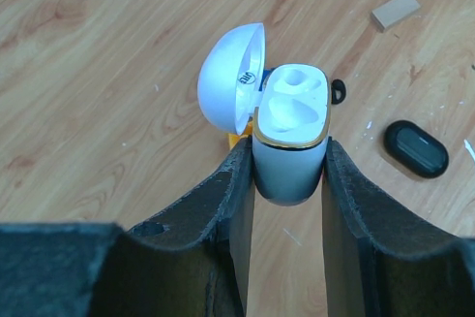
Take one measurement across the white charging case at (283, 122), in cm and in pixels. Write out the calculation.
Real size: about 5.0 cm
Edges: (222, 37), (320, 172)
Size in the image = sqrt((320 - 222)^2 + (172 - 37)^2) = 167 px
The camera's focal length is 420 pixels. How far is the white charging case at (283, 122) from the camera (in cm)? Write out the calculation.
Depth = focal length * real size / size in the image = 420 * 5.0 / 167 = 12.6 cm
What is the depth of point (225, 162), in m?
0.12
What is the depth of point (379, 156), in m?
0.41
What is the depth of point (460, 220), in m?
0.40
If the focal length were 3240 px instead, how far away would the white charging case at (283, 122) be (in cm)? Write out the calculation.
Depth = focal length * real size / size in the image = 3240 * 5.0 / 167 = 97.0 cm
